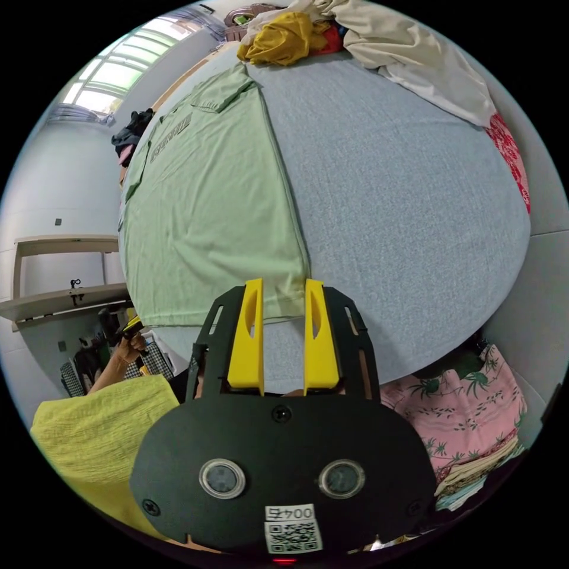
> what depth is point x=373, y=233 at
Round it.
19 cm
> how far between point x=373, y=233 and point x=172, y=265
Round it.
42 cm
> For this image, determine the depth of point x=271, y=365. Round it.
27 cm
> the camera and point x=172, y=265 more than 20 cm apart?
Yes
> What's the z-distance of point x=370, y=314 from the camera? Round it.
20 cm
